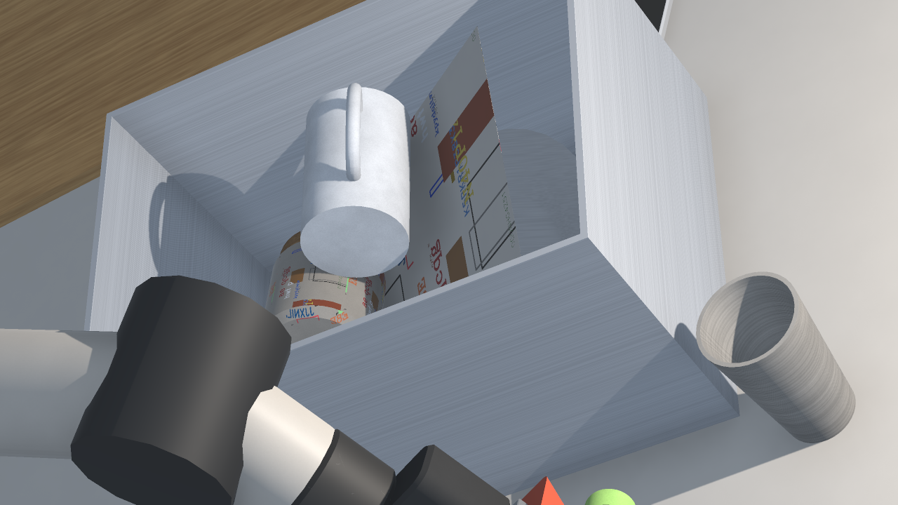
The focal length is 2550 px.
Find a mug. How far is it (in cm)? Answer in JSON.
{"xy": [356, 182], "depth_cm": 176.6}
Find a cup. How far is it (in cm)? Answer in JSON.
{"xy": [787, 369], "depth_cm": 162.2}
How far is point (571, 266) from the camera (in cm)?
161.7
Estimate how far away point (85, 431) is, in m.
1.224
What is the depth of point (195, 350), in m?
1.231
